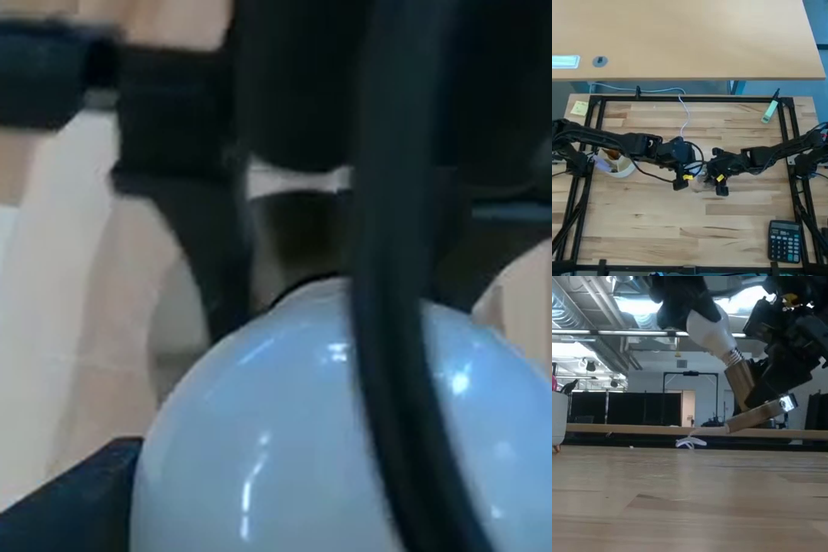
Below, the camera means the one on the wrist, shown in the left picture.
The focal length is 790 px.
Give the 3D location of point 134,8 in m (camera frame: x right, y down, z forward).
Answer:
(-0.067, -0.125, 0.377)

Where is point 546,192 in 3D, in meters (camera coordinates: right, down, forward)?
(0.060, -0.018, 0.179)

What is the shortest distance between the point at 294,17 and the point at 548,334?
237 millimetres

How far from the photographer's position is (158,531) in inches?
3.29

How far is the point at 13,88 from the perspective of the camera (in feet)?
0.537

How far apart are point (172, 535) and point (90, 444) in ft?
0.695

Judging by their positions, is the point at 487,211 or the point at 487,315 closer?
the point at 487,211

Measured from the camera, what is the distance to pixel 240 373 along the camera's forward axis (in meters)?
0.087

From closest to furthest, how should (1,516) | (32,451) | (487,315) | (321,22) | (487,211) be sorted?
(1,516)
(321,22)
(487,211)
(32,451)
(487,315)

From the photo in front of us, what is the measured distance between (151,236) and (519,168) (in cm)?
21.2

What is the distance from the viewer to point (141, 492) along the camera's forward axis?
0.088 metres

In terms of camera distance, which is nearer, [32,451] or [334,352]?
[334,352]

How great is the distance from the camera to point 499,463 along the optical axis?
0.079 meters

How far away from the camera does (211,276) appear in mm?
193

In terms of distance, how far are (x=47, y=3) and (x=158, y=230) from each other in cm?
13.4

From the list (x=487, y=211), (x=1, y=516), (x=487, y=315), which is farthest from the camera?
(x=487, y=315)

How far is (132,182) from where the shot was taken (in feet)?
0.568

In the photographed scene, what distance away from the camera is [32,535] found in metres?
0.072

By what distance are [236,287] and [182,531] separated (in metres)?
0.116

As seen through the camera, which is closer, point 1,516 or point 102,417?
point 1,516

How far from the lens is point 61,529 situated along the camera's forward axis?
0.244 ft

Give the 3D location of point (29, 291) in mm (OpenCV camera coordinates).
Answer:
(-98, 7, 308)
